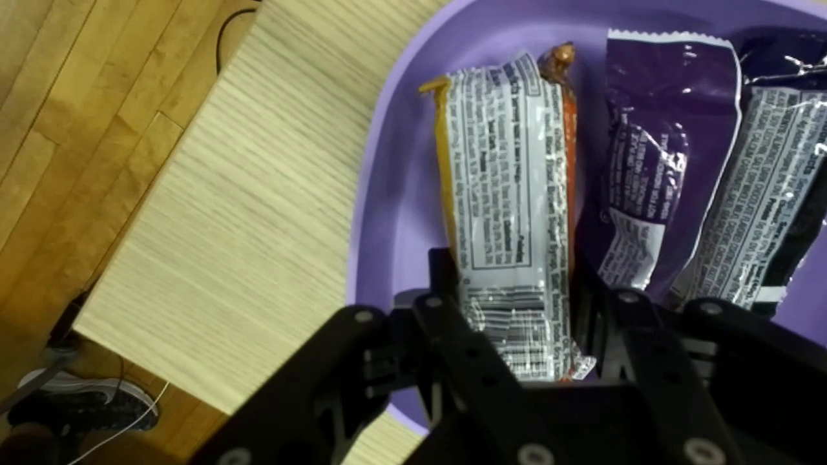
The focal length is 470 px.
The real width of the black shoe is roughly 4.5 inches.
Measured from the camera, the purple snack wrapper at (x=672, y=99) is 5.7 inches away.
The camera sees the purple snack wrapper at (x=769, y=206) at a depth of 6.1 inches.
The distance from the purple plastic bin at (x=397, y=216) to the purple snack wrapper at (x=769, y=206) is 5.0 inches.
